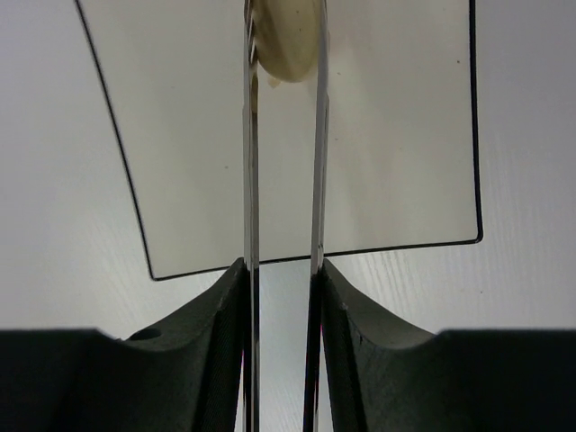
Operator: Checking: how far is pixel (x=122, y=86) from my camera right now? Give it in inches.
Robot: approx. 8.8 inches
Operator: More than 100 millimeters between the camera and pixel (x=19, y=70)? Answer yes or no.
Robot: yes
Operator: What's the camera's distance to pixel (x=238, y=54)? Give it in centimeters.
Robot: approx. 20.8 centimeters
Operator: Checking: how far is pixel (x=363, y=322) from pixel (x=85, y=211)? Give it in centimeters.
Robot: approx. 23.7 centimeters
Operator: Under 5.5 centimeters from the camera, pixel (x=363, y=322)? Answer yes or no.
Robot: no
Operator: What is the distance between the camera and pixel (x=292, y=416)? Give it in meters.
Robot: approx. 0.289 meters
